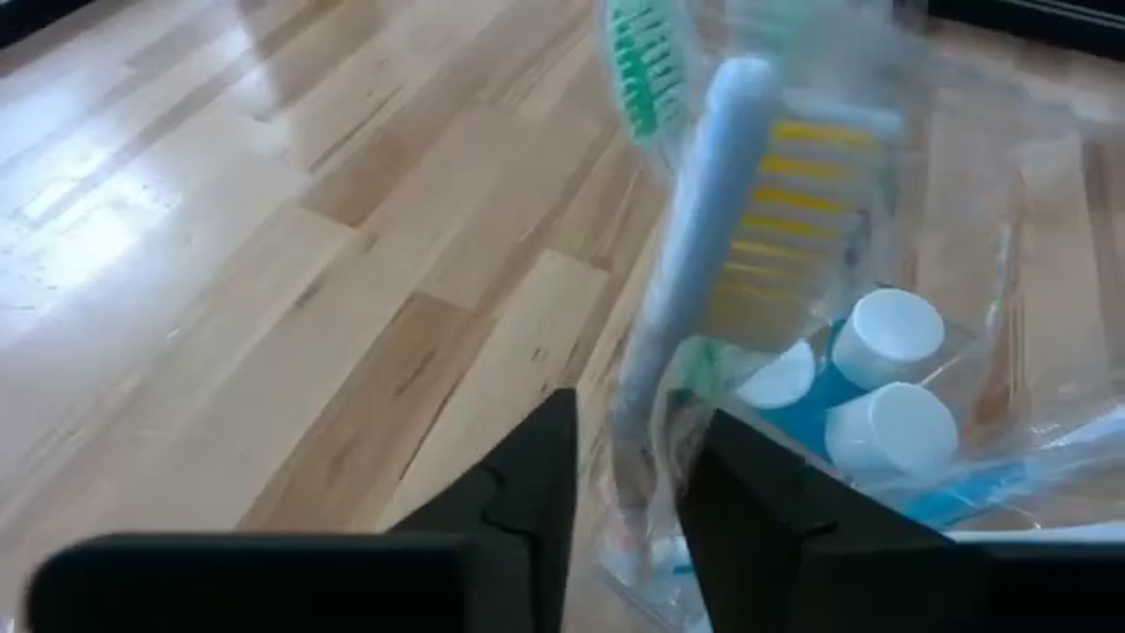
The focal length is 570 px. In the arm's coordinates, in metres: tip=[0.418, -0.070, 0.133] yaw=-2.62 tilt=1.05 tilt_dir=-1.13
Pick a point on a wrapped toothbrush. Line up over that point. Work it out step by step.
Wrapped toothbrush: pixel (704, 264)
Going straight down, the gripper lands at: (618, 420)
Offset right in the picture ≈ 0.001 m
Offset up in the picture ≈ -0.004 m
Picture right, in the arm's axes = (cos(yaw), sin(yaw)) = (cos(-2.62), sin(-2.62)) = (-0.867, -0.498)
Picture up, in the arm's axes = (-sin(yaw), cos(yaw)) = (0.498, -0.867)
Move = offset right × picture right + offset up × picture up = 0.001 × (-0.867, -0.498) + (-0.004) × (0.498, -0.867) = (-0.003, 0.003) m
Target = tip + move = (0.418, -0.070) + (-0.003, 0.003) = (0.415, -0.067) m
Length of the move = √((-0.003)² + 0.003²) = 0.004 m
Lined up to begin with (within 0.02 m)? 0.004 < 0.02, so yes
